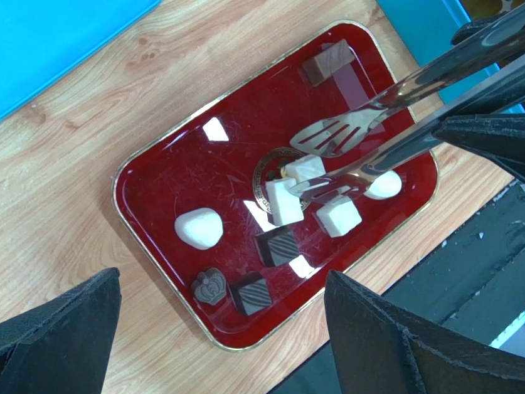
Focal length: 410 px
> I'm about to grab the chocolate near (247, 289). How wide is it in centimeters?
About 2.8 centimeters.
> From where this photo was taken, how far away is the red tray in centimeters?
About 30.2 centimeters.
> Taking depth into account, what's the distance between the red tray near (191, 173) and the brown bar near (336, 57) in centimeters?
About 14.3 centimeters.
